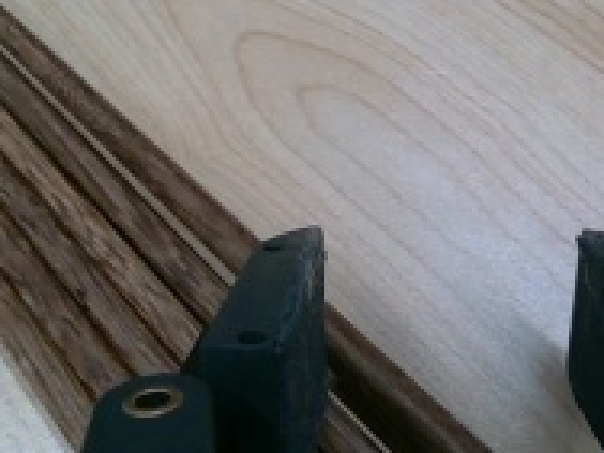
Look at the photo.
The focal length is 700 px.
What's the distance from my viewpoint to point (75, 223)?
=> Maybe 5.3 inches.
How far away does the chopsticks at (81, 216) sit from the point where this was shot?
=> 5.3 inches or so.
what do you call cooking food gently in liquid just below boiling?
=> simmering
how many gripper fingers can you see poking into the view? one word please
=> two
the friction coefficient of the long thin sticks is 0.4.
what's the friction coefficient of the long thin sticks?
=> the long thin sticks have a friction coefficient of 0.4.
What's the distance from my viewpoint to point (146, 78)?
=> I'd estimate 6.1 inches.
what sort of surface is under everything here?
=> it's a pale surface with a wood grain pattern.
Give me the direct distance from point (168, 149) to the chopsticks at (81, 216).
=> roughly 0.8 inches
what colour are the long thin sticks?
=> dark brown
